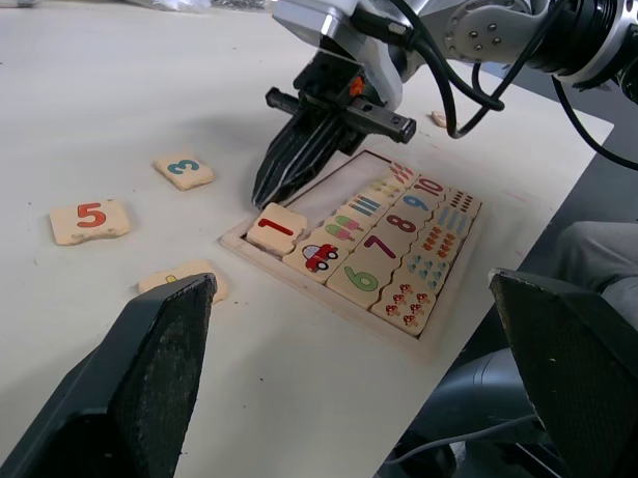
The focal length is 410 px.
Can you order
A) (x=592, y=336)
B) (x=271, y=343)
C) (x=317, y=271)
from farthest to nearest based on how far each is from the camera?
(x=317, y=271), (x=271, y=343), (x=592, y=336)

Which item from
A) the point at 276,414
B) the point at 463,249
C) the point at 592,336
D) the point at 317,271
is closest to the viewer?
the point at 592,336

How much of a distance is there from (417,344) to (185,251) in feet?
0.44

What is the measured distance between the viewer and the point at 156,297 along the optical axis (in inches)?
3.07

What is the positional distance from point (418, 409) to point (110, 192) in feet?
0.70

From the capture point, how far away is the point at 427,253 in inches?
10.61

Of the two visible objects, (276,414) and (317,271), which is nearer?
(276,414)

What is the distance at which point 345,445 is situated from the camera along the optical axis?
0.16 meters

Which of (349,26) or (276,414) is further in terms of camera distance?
(349,26)

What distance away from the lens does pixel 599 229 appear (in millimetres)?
1027

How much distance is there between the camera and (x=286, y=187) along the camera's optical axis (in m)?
0.26

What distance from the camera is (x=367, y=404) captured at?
0.582 ft

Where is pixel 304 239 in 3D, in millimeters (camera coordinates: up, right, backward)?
(0, -9, -251)

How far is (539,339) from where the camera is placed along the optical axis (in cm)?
8.2

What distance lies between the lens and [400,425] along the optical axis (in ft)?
0.57

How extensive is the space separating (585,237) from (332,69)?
3.348 feet

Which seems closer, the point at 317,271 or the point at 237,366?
the point at 237,366

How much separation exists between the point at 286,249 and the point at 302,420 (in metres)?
0.10

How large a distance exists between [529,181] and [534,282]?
0.38 meters

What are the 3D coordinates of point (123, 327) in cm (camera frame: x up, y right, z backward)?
(-1.5, -3.3, -6.9)

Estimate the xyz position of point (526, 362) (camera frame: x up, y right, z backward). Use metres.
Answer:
(-0.026, 0.043, -0.086)

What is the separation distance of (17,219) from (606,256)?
1.15 meters

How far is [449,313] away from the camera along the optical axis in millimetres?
235
